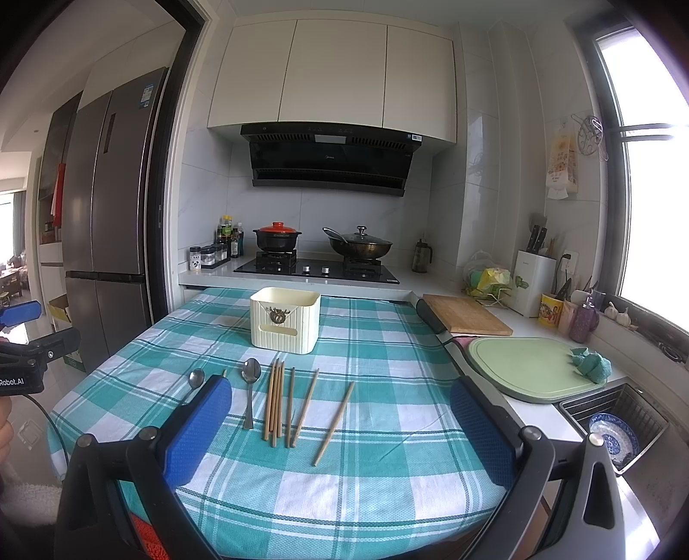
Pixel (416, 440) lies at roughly 38 centimetres from the camera.
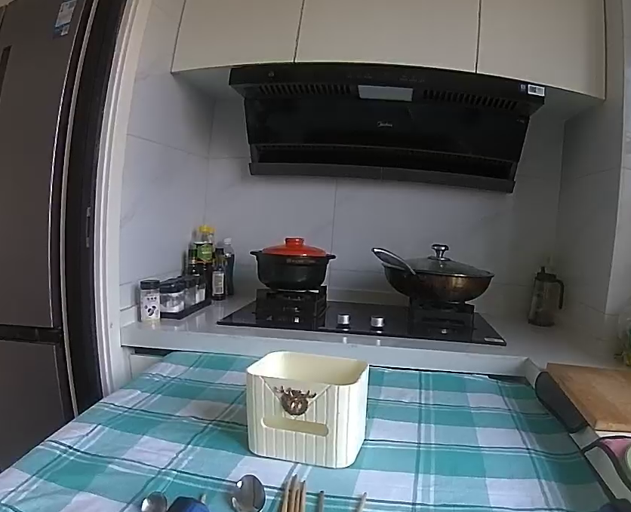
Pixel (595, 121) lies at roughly 116 centimetres from the camera.
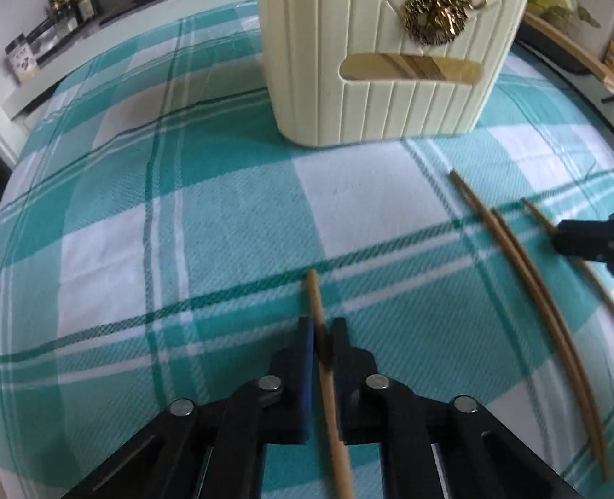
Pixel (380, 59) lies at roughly 12 centimetres from the camera.
